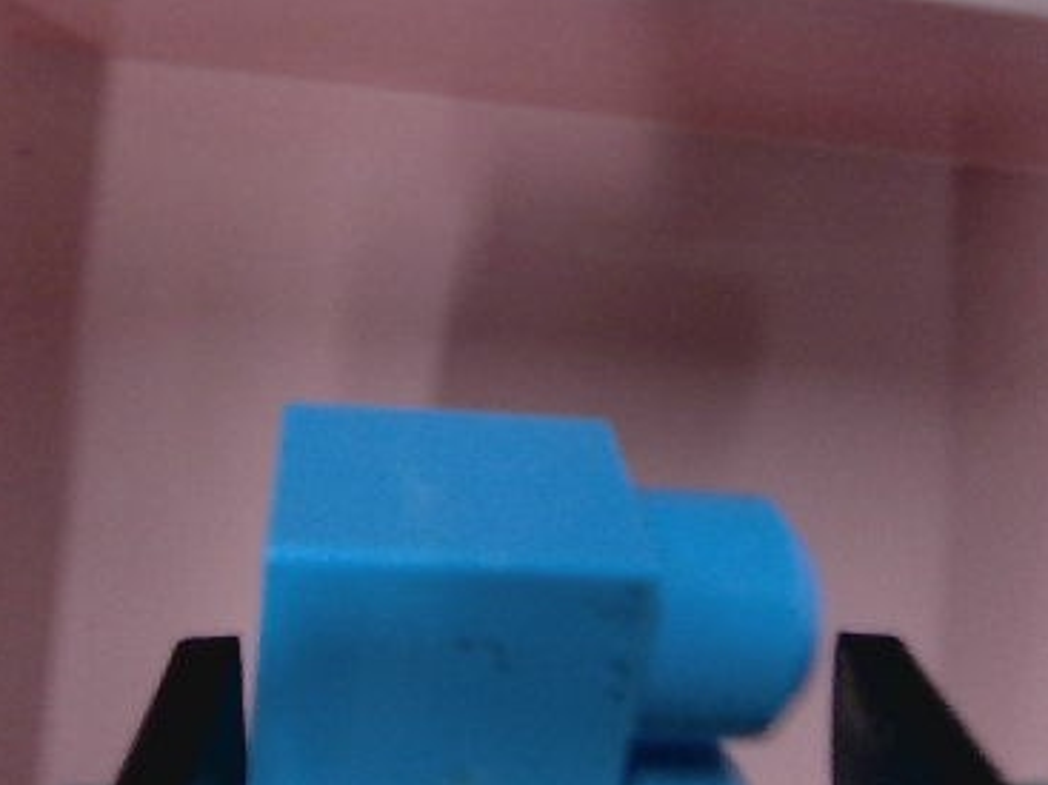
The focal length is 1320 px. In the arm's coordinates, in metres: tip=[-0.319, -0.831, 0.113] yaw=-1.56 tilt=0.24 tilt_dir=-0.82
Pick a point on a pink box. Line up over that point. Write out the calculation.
Pink box: pixel (89, 161)
Where the gripper would land: (552, 682)
Gap right in the picture ≈ -0.064 m
Gap up in the picture ≈ 0.074 m
Picture right, in the arm's axes = (cos(yaw), sin(yaw)) = (cos(-1.56), sin(-1.56)) = (0.011, -1.000)
Picture up, in the arm's axes = (-sin(yaw), cos(yaw)) = (1.000, 0.011)
Move = gap right × picture right + gap up × picture up = -0.064 × (0.011, -1.000) + 0.074 × (1.000, 0.011) = (0.073, 0.065) m
Target = tip + move = (-0.319, -0.831) + (0.073, 0.065) = (-0.246, -0.766) m
Length of the move = √(0.073² + 0.065²) = 0.098 m
Lined up already (within 0.02 m)? 0.098 ≥ 0.02, so no
